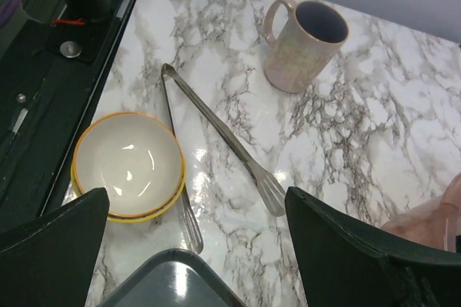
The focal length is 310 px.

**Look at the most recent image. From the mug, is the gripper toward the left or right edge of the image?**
left

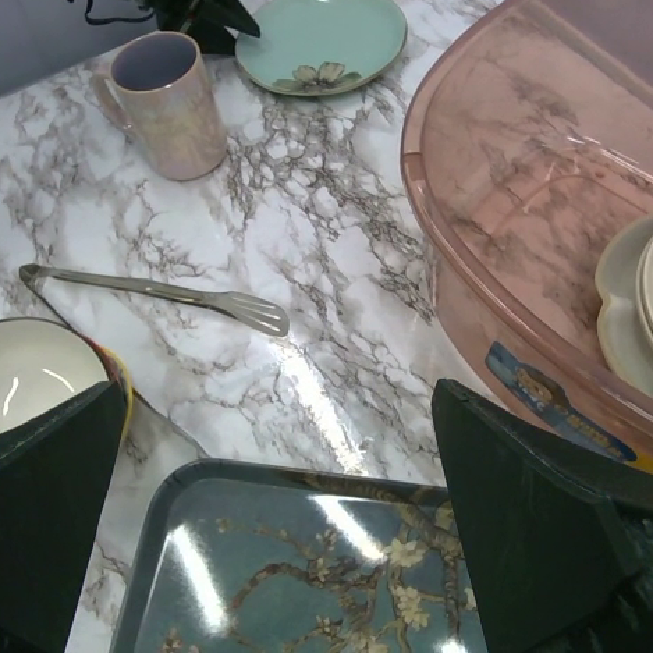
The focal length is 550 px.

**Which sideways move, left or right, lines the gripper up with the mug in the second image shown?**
left

